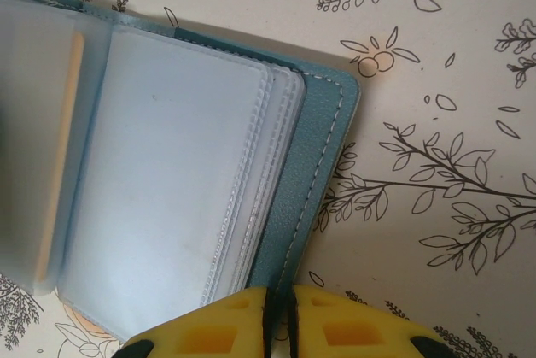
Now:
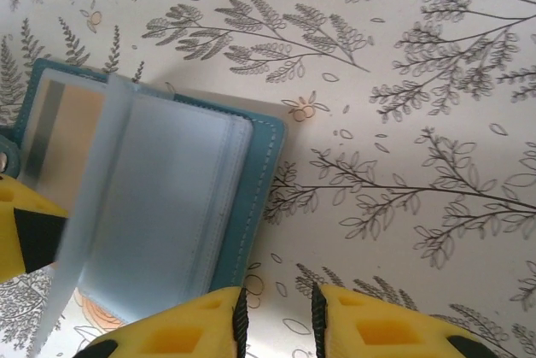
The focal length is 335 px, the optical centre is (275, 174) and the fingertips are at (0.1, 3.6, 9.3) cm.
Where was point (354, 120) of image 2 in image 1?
[463, 79]
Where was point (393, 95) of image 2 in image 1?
out of view
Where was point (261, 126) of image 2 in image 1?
[319, 85]
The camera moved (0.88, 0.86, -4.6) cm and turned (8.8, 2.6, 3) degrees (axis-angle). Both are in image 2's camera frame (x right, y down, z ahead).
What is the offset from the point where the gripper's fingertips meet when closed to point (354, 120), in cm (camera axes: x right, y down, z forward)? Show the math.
In image 1: (463, 79)
Lens distortion: small
Without the rotation = (463, 79) rotated by (-8.8, -2.6, -3) degrees = (434, 126)
Shift in x = 434 - 354 = 80 px
Pixels from centre = 434 - 275 = 159 px
Depth = (focal length * move right - pixels from centre * move ahead) / shift = (335 * 0.88 - 159 * (-4.6)) / 80 = (294.8 - (-731.4)) / 80 = 1026.2 / 80 = 12.8 cm
Right of the camera = (x - centre x) * depth / focal length = (354 - 275) * 12.8 / 335 = 3.0 cm
Down from the camera = (y - centre y) * depth / focal length = (120 - 174) * 12.8 / 335 = -2.1 cm
Offset = (right, down, depth) - fingertips = (3.0, -2.1, 12.8) - (0.1, 3.6, 9.3) = (2.9, -5.7, 3.5) cm
If I closed now, would that point be between the fingertips? no
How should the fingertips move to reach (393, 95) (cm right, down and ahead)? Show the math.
In image 1: out of view, so can't triangulate
Depth by eye: about 12.2 cm
Right of the camera = (x - centre x) * depth / focal length = (393 - 275) * 12.2 / 335 = 4.3 cm
Down from the camera = (y - centre y) * depth / focal length = (95 - 174) * 12.2 / 335 = -2.9 cm
Offset = (right, down, depth) - fingertips = (4.3, -2.9, 12.2) - (0.1, 3.6, 9.3) = (4.2, -6.5, 2.9) cm
If I closed now, would that point be between the fingertips? no
